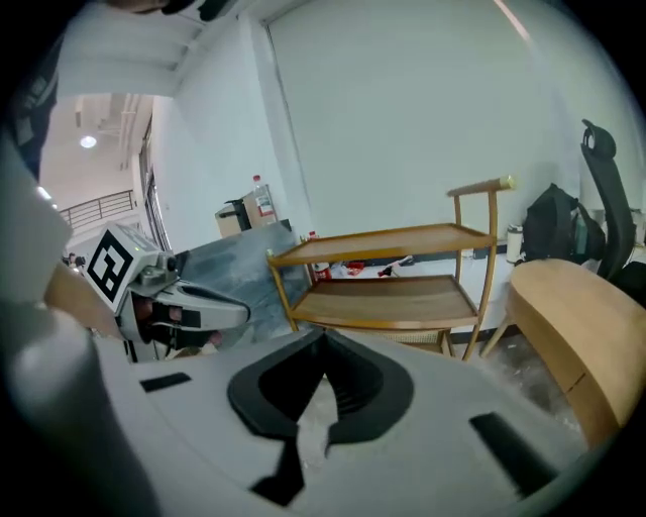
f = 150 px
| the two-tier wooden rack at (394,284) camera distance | 0.620 m. |
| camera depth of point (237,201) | 0.715 m. |
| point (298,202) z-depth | 0.784 m. |
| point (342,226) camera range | 0.839 m. |
